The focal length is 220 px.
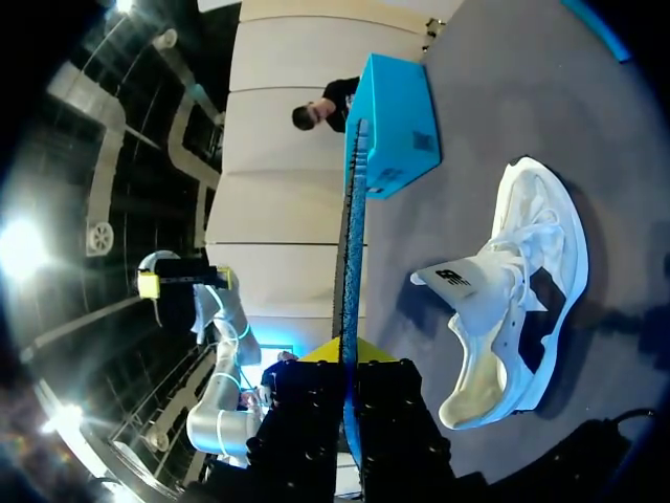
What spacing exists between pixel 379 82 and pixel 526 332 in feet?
1.64

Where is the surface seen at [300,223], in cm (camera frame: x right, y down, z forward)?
(-37.4, -26.5, 166.6)

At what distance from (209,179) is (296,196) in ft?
15.89

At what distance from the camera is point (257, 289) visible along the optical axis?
70.32 inches

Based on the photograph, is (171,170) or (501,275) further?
(171,170)

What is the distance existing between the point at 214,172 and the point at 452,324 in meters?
6.63

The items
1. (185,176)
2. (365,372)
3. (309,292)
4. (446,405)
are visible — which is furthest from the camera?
(185,176)

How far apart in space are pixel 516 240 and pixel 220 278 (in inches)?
12.55

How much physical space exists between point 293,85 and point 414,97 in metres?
1.72

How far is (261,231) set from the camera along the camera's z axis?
1602mm

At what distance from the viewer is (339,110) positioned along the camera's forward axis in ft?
4.52

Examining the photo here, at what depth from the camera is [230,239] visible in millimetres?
1543

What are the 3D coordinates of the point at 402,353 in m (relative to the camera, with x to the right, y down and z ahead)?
(0.150, 0.269, 0.566)

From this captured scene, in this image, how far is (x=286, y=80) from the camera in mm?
1420

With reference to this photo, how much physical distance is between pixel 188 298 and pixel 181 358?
18.715 feet

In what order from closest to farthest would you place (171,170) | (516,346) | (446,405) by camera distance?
(516,346) → (446,405) → (171,170)

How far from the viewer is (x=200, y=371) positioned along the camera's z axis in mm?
4308

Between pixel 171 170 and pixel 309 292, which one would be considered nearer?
pixel 309 292

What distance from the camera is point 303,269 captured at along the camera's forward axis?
175.1cm

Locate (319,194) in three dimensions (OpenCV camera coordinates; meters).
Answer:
(-0.241, -0.519, 1.740)

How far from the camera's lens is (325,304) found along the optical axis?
1.96m

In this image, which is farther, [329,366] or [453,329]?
[453,329]

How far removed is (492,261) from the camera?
14.8cm
